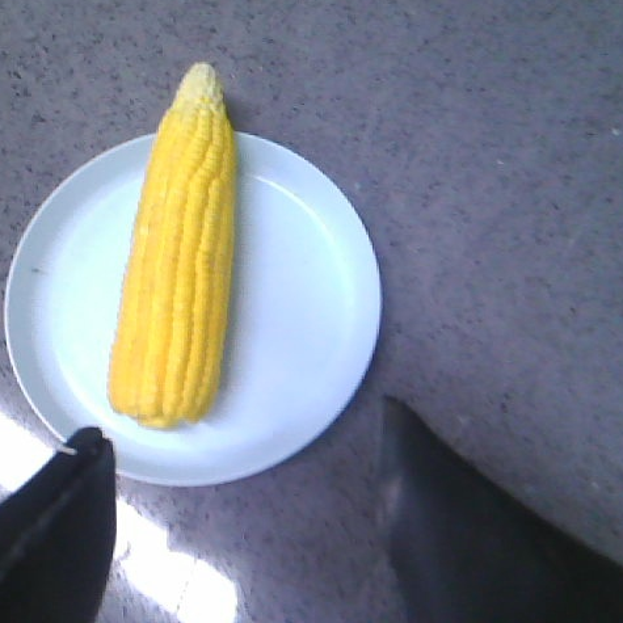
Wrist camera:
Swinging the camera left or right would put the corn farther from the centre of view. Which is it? Right
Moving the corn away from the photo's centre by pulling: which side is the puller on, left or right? Left
